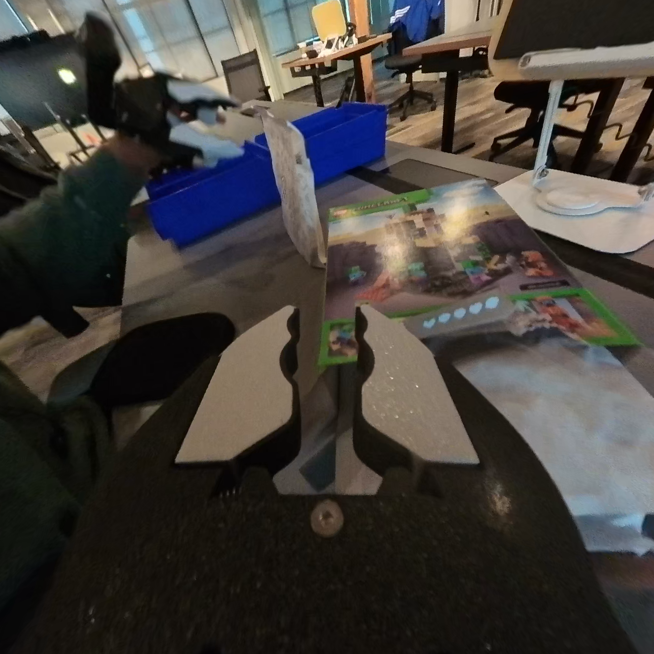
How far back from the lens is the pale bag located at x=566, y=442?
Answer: Around 15.0 cm.
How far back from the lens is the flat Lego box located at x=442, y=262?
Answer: Around 24.1 cm.
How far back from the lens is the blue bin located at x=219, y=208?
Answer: Around 59.6 cm.
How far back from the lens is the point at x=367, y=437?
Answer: Around 7.1 cm.
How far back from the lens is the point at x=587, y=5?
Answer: Around 29.3 cm.
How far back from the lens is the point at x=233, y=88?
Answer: Around 310.4 cm.
